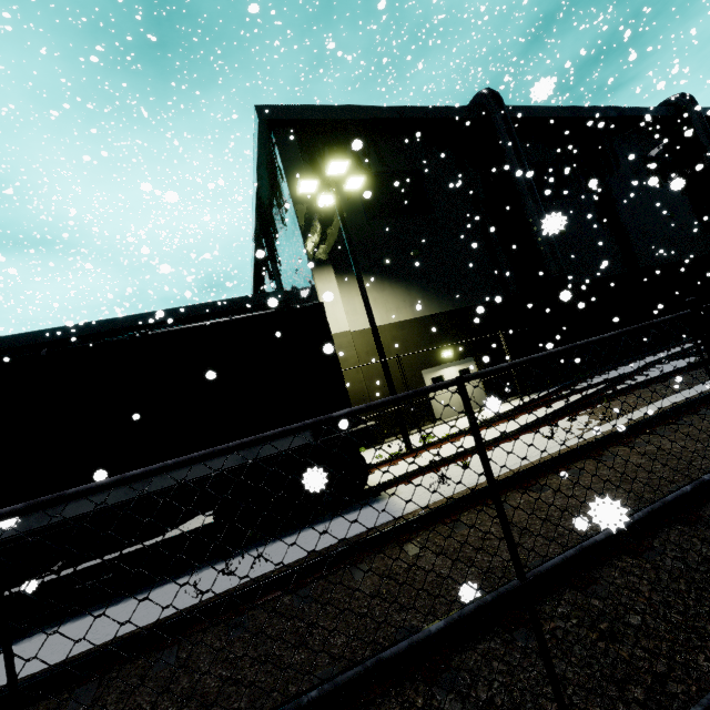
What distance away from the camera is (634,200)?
2345 centimetres

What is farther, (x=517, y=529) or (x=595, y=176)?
(x=595, y=176)

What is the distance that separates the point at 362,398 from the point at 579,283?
49.7 ft

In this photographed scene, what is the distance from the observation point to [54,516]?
1.30 meters

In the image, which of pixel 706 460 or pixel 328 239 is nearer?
pixel 706 460

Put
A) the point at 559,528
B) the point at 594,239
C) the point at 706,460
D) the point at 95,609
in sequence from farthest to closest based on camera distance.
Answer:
the point at 594,239 > the point at 95,609 > the point at 706,460 > the point at 559,528

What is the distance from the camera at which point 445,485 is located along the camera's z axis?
22.3ft

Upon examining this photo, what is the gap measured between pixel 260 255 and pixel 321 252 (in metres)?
10.5

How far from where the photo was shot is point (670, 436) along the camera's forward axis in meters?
5.90

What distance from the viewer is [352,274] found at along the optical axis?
16.6 metres

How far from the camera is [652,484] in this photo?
444 cm

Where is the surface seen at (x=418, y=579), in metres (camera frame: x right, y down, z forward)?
(0.68, 2.40, 3.79)

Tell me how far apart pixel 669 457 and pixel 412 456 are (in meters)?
5.72

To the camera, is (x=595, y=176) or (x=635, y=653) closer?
(x=635, y=653)

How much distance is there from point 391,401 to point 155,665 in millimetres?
4050

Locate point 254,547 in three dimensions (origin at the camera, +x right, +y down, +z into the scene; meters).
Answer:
(-1.71, 3.27, 6.04)

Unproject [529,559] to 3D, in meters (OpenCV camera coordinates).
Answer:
(1.76, 2.06, 3.58)

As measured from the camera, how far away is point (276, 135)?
16281 millimetres

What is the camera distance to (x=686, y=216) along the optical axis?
81.0 ft

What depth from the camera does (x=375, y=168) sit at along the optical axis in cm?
1809

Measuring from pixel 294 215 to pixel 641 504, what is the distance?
615 inches

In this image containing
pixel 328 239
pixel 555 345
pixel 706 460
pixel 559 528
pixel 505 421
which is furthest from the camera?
pixel 555 345

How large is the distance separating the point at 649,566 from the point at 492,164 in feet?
73.1
